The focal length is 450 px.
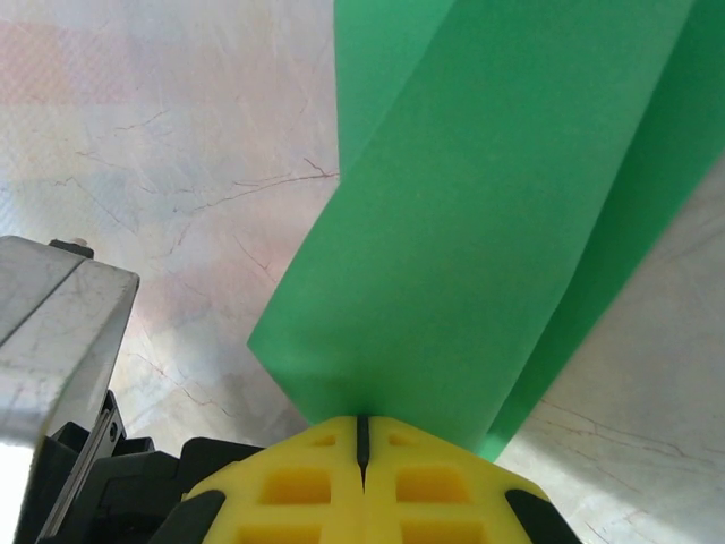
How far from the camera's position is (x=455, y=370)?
0.083 meters

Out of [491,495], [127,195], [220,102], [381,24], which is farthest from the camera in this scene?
[127,195]

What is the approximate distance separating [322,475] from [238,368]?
0.099m

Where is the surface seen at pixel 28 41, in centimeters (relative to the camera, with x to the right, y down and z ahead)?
(-14.8, -10.5, 20.0)

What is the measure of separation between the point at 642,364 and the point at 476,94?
53 millimetres

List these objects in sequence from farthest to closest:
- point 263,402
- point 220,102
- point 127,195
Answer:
point 127,195
point 263,402
point 220,102

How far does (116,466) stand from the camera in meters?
0.111

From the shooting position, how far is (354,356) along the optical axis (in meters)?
0.085

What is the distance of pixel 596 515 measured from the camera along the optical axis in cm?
8.8

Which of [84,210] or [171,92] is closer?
[171,92]

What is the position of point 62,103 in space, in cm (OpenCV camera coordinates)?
(-13.1, -7.6, 19.6)

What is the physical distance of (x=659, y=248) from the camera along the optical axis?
0.226 feet

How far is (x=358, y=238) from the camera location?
78 millimetres

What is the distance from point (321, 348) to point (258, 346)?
0.019 metres

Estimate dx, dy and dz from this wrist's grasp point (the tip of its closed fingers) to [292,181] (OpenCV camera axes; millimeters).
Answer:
(-18, -59, 24)

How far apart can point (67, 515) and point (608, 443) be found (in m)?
0.119

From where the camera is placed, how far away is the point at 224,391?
0.573 feet

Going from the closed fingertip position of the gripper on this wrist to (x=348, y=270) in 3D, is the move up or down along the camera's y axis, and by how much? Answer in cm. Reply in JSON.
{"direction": "up", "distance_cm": 3.6}

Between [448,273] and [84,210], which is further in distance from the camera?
[84,210]

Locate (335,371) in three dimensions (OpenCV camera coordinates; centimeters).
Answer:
(-0.4, 1.9, 8.8)

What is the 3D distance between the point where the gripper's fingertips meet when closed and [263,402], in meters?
0.074

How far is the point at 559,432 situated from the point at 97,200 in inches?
8.07

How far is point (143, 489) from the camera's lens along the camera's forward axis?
0.353 ft

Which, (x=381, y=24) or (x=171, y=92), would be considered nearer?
(x=381, y=24)

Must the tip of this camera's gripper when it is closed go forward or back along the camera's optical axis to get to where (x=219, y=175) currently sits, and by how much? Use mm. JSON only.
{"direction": "forward", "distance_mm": 44}

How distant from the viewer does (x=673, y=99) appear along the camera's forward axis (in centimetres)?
6.2
